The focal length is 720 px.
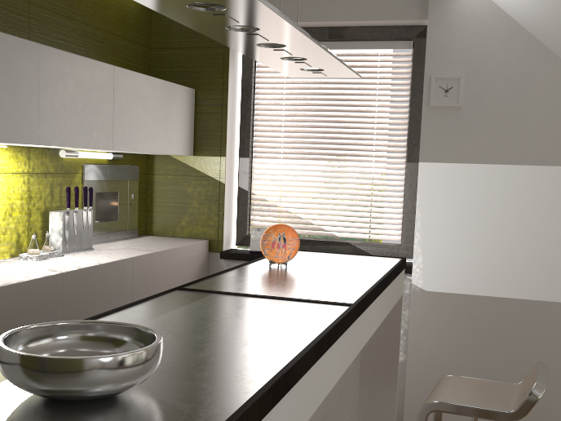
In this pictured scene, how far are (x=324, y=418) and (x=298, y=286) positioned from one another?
682 millimetres

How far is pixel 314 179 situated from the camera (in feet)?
15.7

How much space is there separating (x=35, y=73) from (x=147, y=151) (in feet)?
3.61

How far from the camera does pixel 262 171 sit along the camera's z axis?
4875 mm

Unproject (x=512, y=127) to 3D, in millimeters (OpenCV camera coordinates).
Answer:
(1310, -466, 4124)

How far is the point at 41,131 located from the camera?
315 cm

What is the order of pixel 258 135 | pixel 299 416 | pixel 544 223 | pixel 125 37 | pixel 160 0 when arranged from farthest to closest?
pixel 258 135 → pixel 125 37 → pixel 544 223 → pixel 160 0 → pixel 299 416

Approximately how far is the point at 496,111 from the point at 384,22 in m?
0.89

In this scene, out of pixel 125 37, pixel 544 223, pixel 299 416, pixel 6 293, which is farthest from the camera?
pixel 125 37

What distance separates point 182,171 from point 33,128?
1.76m

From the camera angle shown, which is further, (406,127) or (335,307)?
(406,127)

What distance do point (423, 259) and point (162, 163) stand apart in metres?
1.83

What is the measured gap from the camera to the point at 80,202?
410cm

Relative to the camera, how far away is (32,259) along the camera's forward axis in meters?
3.44

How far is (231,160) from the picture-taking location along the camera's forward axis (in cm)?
482

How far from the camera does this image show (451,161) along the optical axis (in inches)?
166

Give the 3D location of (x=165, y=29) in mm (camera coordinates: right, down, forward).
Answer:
(-752, -1183, 4804)

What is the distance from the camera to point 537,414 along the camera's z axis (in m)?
4.15

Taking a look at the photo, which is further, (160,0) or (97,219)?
(97,219)

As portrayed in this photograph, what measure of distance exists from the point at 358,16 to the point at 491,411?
8.78ft

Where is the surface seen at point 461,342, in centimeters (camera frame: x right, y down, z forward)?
(107, 78, 425)

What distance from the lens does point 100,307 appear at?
3.46 meters

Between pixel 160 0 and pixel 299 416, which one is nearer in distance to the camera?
pixel 299 416
